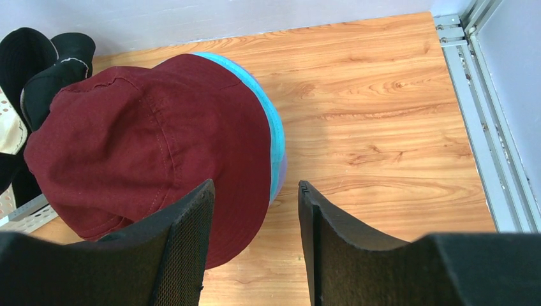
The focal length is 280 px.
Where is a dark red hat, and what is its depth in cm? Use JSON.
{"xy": [147, 131], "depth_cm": 20.9}
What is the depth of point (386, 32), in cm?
50.2
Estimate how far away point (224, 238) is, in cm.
25.5
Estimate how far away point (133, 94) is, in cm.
20.1
